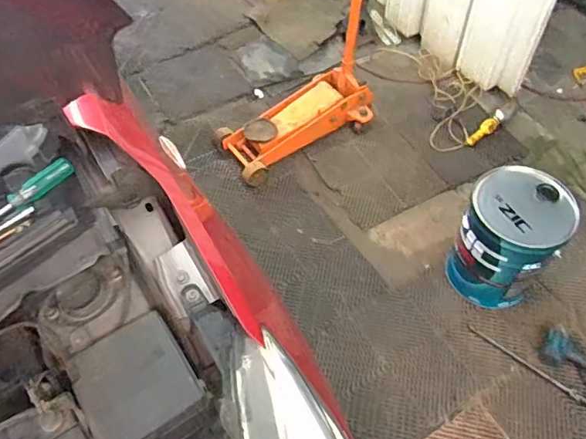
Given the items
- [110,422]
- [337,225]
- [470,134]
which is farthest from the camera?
[470,134]

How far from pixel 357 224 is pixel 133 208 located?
3.751 ft

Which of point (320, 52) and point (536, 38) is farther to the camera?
point (320, 52)

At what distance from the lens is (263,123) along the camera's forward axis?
1965 millimetres

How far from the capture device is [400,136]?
2.06 metres

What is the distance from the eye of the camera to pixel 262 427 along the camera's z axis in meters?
0.63

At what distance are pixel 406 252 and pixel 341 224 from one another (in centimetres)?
25.4

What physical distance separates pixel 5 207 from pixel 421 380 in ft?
4.00

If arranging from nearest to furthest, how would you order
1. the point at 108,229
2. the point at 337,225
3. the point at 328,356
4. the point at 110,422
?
the point at 110,422 < the point at 108,229 < the point at 328,356 < the point at 337,225

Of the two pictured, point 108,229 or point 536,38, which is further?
point 536,38

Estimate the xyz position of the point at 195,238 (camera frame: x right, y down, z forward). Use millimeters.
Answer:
(-138, 27, 712)

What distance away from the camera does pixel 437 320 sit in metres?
1.59

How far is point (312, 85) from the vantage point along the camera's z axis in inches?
80.84

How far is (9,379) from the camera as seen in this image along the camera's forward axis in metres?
0.85

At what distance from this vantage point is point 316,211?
1.83 metres

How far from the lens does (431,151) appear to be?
202.5 cm

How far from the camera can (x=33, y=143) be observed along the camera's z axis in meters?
0.72

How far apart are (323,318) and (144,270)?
921mm

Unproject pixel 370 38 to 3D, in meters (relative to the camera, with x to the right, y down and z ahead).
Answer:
(0.398, -0.919, 2.505)

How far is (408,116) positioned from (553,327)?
1.02 meters

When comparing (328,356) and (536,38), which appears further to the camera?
(536,38)

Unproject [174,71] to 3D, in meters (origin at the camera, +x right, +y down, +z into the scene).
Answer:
(-0.562, -0.709, 2.397)

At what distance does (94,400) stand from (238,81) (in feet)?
6.39
